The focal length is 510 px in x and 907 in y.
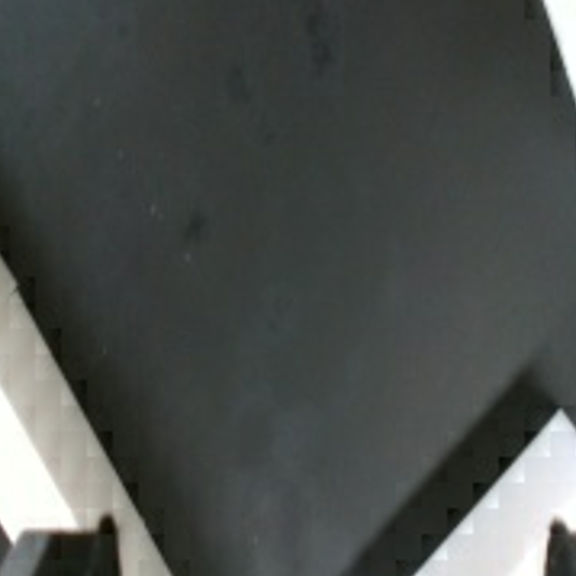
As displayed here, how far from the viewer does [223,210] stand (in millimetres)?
190

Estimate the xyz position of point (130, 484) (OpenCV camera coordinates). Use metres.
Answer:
(-0.064, 0.045, 0.207)

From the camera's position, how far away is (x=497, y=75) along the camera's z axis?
185 millimetres

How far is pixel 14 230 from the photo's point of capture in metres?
0.189

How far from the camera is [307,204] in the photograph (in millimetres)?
190

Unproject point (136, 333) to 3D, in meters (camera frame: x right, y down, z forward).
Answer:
(-0.058, 0.010, 0.197)

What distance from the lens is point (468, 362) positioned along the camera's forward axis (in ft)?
0.664

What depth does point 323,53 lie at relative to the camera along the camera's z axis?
0.597 feet

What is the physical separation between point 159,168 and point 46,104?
0.040 meters

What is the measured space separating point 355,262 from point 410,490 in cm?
6.1

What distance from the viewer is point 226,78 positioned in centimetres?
18.2

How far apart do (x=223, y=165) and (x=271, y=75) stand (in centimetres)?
2.5

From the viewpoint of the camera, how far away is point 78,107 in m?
0.183

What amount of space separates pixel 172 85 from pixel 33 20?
0.048 metres

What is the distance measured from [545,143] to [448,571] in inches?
4.00

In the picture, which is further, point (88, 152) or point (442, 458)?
point (442, 458)

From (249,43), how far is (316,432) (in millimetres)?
89

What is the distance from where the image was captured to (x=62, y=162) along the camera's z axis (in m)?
0.185

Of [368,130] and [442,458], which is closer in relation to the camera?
[368,130]

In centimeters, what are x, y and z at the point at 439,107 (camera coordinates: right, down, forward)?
(5.6, -3.7, 18.6)
